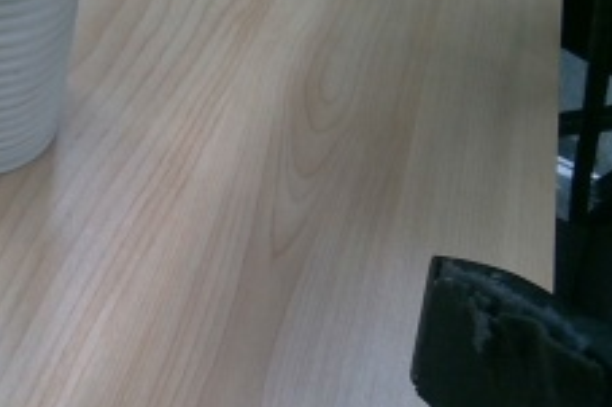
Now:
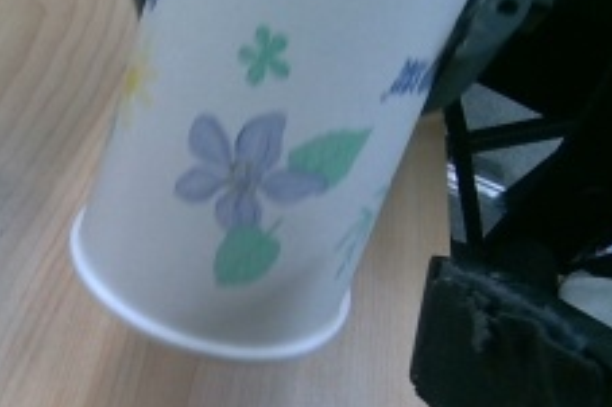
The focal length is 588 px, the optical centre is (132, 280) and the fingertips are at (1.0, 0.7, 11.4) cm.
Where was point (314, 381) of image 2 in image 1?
[401, 340]
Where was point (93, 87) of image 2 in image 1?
[190, 30]
